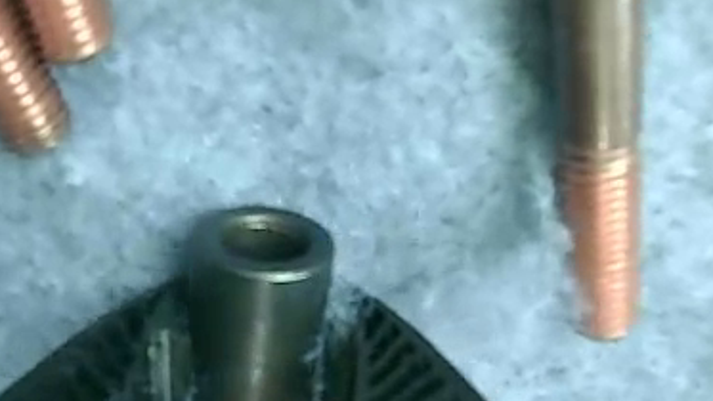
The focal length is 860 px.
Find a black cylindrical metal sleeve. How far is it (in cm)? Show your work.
Pixel: (257, 283)
Endpoints: (192, 342), (317, 360)
Span in the image = √((317 - 192)² + (360 - 342)²) = 126 px
Actual span ≈ 1.6 cm
Depth = focal length · actual span / span in the image = 860 · 1.6 / 126 = 10.9 cm
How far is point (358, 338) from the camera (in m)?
0.111
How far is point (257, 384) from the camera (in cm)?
10.8
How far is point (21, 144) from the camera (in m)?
0.105
